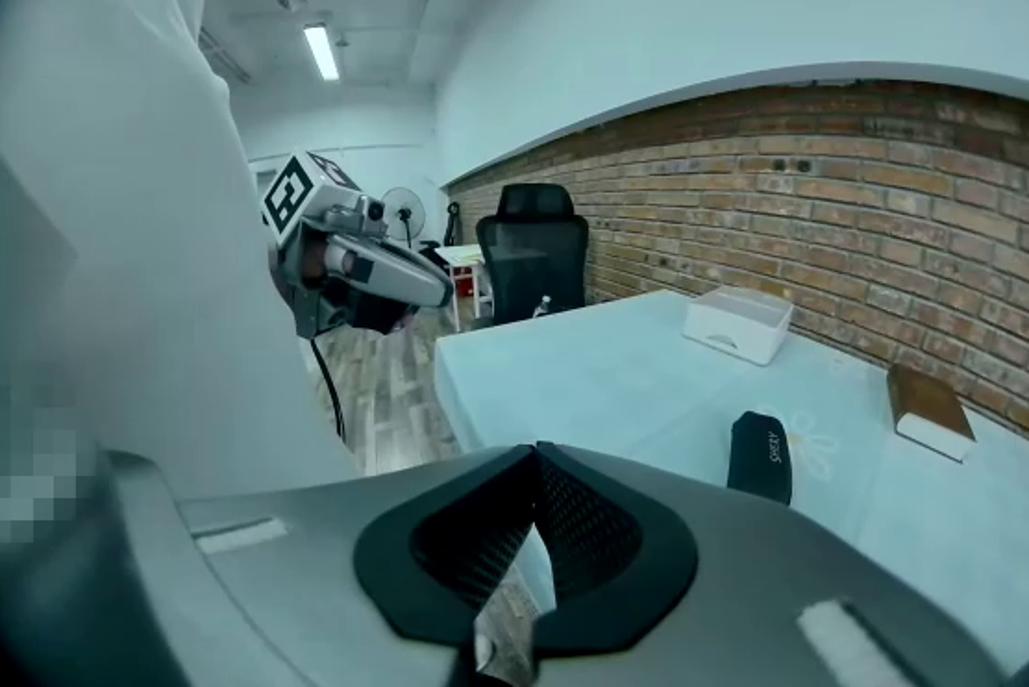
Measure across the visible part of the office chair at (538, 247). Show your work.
Actual span ≈ 47.0 cm
Opposite edges: (484, 258), (587, 238)
Span in pixels = √((587 - 484)² + (258 - 238)²) = 105 px
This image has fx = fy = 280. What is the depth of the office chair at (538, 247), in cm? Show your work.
Depth = focal length · actual span / span in pixels = 280 · 47.0 / 105 = 125.3 cm
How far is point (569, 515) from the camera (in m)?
0.087
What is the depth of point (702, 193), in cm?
81.0
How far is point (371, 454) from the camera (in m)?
1.093
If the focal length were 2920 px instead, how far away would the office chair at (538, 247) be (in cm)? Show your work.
Depth = focal length · actual span / span in pixels = 2920 · 47.0 / 105 = 1307.0 cm
